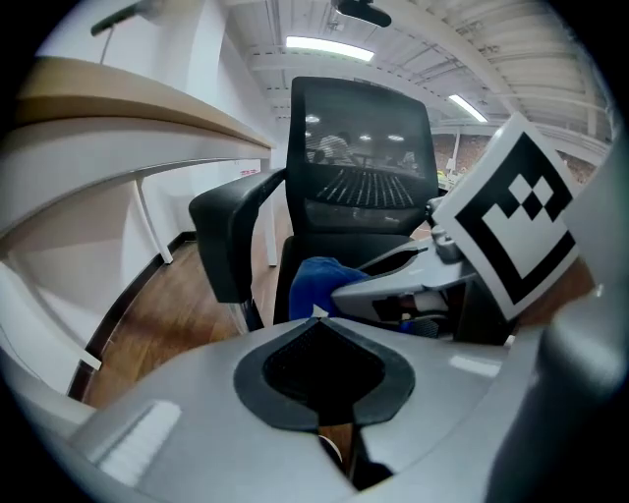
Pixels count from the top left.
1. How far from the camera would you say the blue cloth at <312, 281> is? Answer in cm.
Approximately 15.4 centimeters.
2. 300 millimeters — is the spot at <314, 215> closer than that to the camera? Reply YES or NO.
NO
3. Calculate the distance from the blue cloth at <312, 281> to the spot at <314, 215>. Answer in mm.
About 319 millimeters.
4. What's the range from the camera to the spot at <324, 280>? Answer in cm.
The spot at <324, 280> sits about 14.9 centimeters away.
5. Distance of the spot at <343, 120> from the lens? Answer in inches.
Estimated at 13.9 inches.
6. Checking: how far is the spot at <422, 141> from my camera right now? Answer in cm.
Somewhere near 36.8 centimeters.
